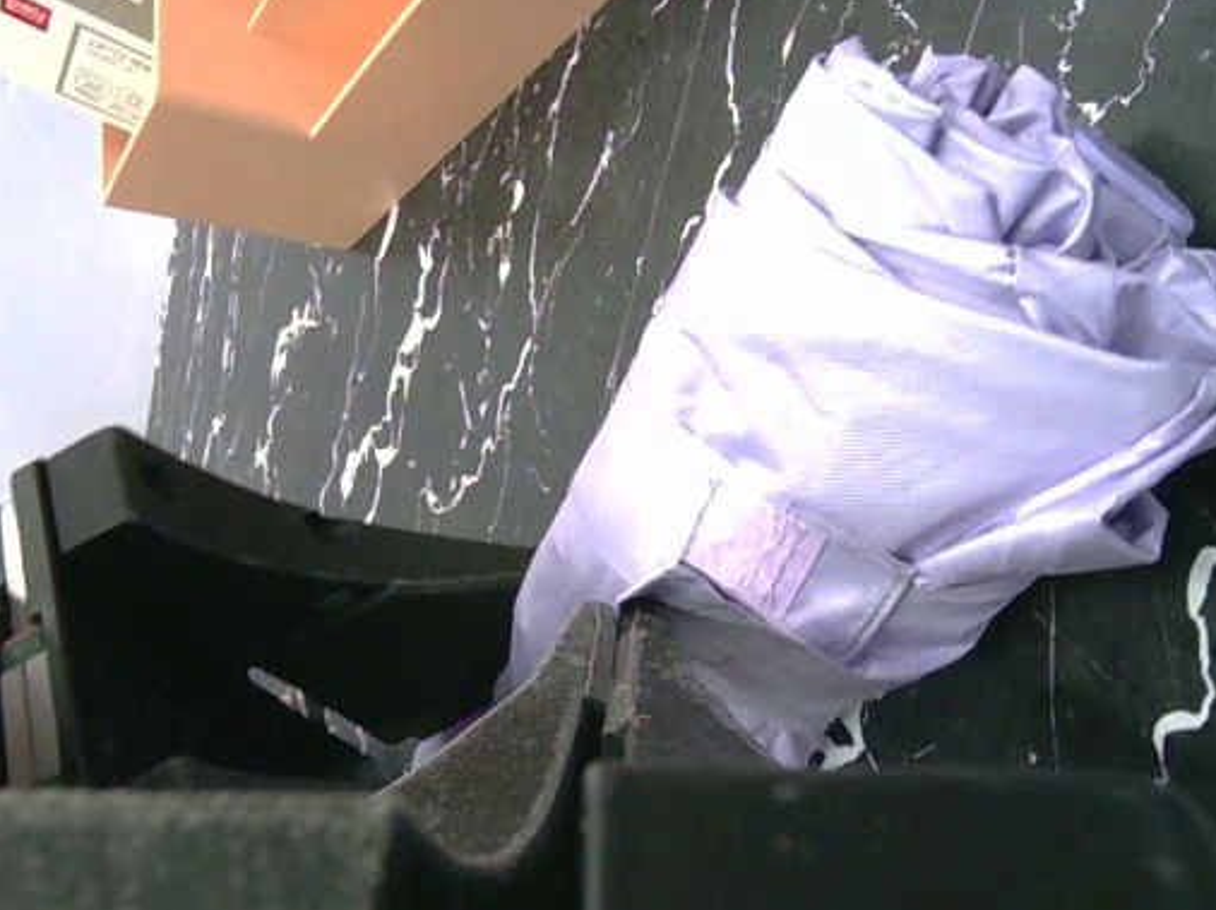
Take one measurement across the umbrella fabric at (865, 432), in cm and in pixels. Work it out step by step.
Actual size ≈ 7.2 cm
Endpoints: (652, 326), (1131, 565)
Apparent size = √((1131 − 652)² + (565 − 326)²) = 535 px
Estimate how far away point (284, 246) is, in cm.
47.7
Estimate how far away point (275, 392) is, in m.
0.481
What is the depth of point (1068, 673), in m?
0.164
